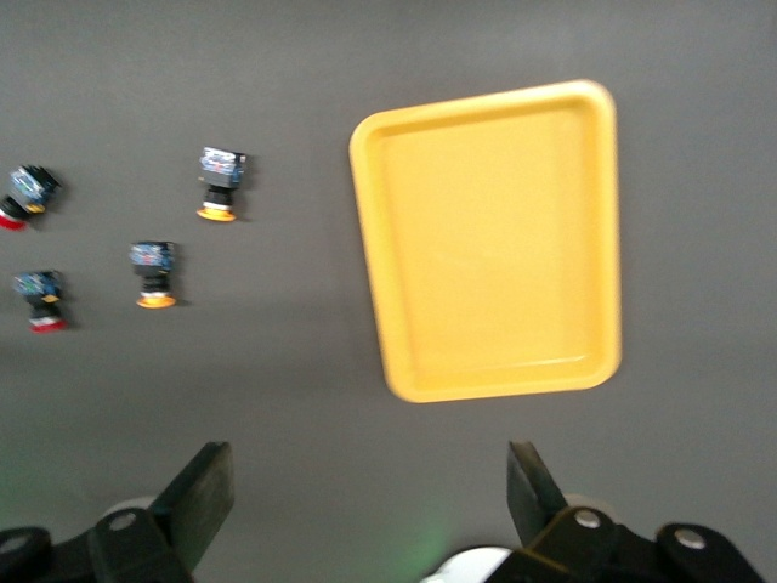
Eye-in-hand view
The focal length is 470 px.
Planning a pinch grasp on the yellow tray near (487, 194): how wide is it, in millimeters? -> 268 millimeters
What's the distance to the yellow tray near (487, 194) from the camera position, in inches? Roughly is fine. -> 20 inches
